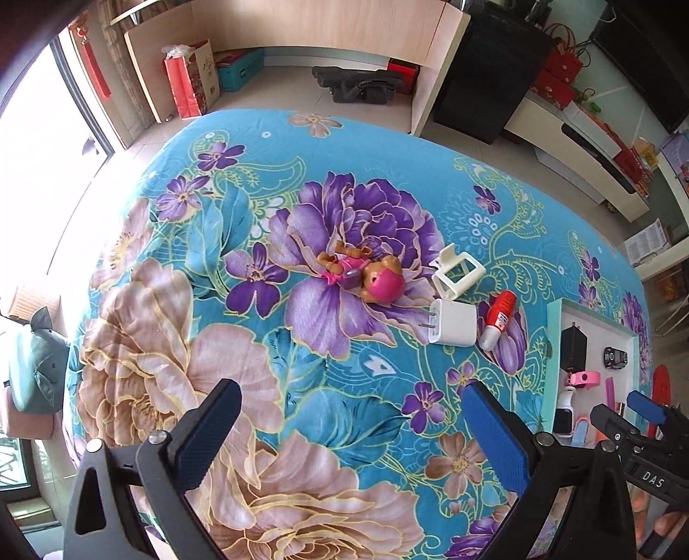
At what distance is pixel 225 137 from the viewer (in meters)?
0.291

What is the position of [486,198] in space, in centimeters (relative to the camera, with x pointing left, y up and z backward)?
(-18.8, 14.4, -30.7)

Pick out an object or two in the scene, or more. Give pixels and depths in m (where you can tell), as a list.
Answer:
- red bag (190, 82)
- white clip (457, 269): 0.276 m
- pink doll toy (366, 276): 0.238 m
- green-rimmed white tray (553, 345): 0.250 m
- white charger (452, 323): 0.233 m
- red glue bottle (498, 317): 0.251 m

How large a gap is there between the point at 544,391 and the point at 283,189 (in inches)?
15.57

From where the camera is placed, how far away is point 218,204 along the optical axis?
0.260 meters

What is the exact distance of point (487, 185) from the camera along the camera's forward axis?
314 mm

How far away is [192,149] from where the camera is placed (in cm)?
28.1

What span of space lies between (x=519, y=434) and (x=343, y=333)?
187mm

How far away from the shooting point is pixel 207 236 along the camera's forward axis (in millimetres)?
246

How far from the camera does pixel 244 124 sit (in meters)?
0.302

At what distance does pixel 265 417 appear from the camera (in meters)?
0.210

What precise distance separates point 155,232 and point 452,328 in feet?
1.089

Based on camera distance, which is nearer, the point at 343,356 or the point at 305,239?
the point at 343,356

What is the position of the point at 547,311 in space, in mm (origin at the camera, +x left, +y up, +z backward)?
(-262, -11, -280)

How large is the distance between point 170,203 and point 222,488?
0.318m

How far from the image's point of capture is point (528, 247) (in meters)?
0.298

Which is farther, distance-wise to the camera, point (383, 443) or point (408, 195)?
point (408, 195)

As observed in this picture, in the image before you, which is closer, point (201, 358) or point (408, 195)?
point (201, 358)
